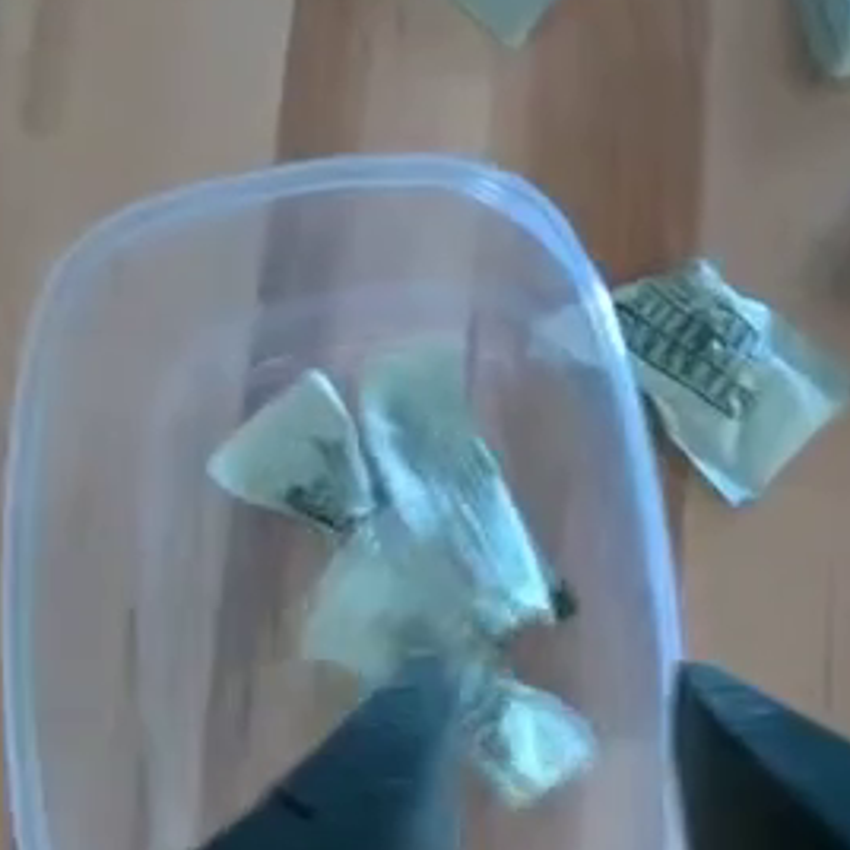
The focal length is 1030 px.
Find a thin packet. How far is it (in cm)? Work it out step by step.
Pixel: (746, 388)
Endpoints: (635, 283), (801, 449)
Apparent size = sqrt((801 - 635)^2 + (449 - 283)^2) = 235 px
Real size ≈ 4.4 cm
Depth = focal length * real size / apparent size = 1030 * 4.4 / 235 = 19.3 cm
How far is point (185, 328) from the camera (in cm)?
20.9
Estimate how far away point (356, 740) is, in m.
0.085
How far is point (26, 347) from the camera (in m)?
0.212
